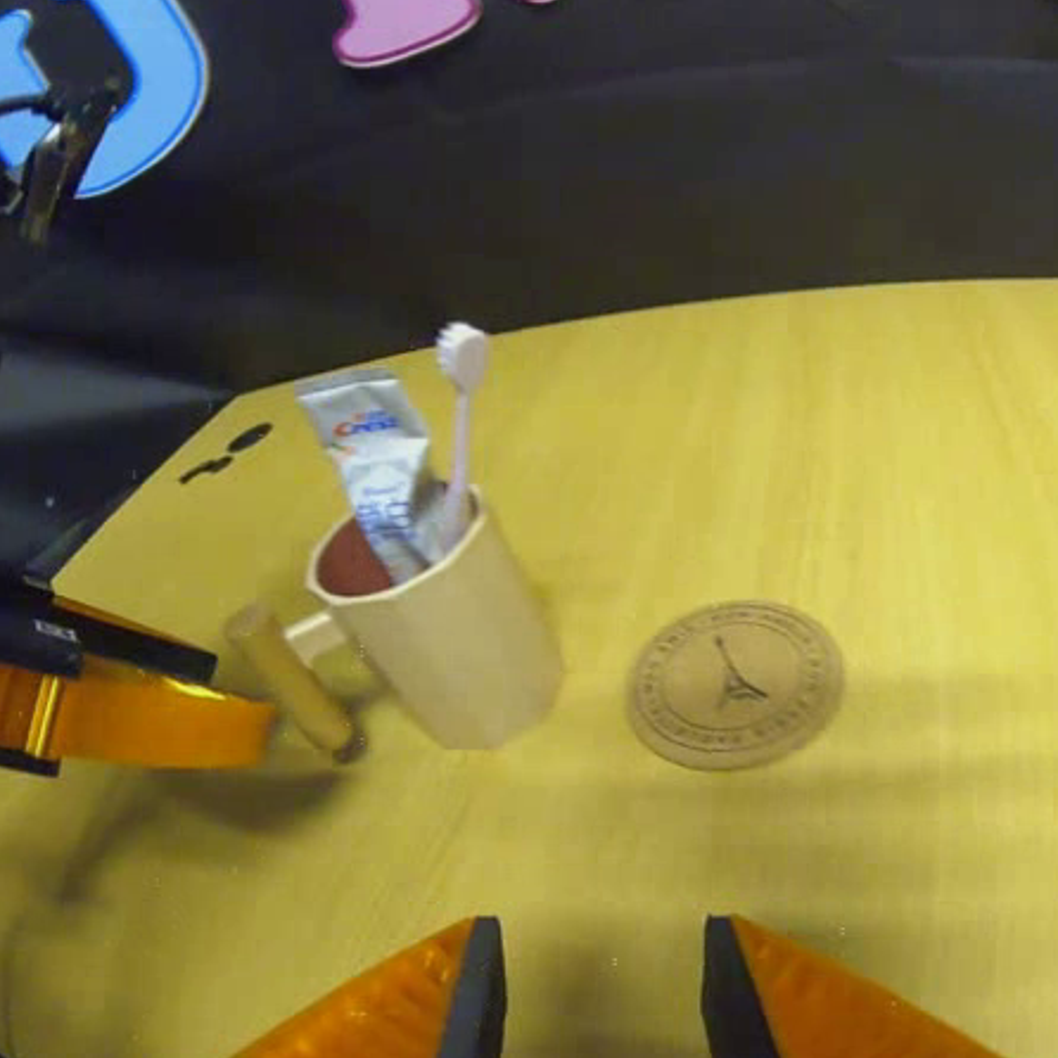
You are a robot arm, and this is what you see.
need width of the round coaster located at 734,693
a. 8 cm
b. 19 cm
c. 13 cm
a. 8 cm
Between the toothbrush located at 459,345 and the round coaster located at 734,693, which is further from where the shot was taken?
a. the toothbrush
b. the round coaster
b. the round coaster
